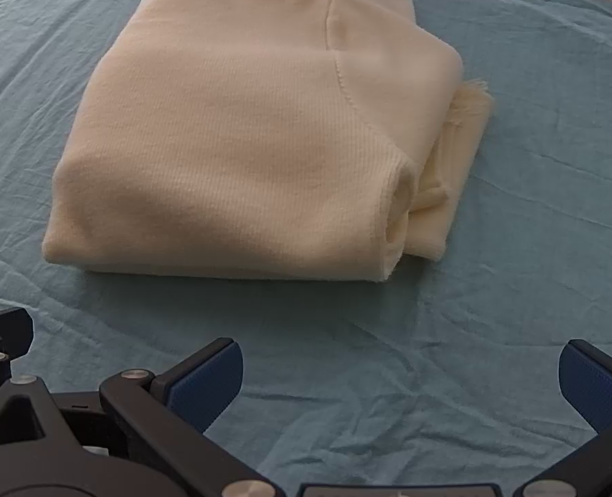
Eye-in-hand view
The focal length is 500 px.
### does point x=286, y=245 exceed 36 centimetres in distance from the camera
no

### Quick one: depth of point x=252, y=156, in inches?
The camera is 10.1 inches from point x=252, y=156.

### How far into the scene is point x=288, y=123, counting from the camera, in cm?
I'd estimate 26.4 centimetres.

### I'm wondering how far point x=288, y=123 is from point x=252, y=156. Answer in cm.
They're about 2.7 centimetres apart.

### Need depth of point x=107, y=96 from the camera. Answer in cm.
28.1 centimetres, roughly.

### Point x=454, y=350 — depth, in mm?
About 249 millimetres from the camera.

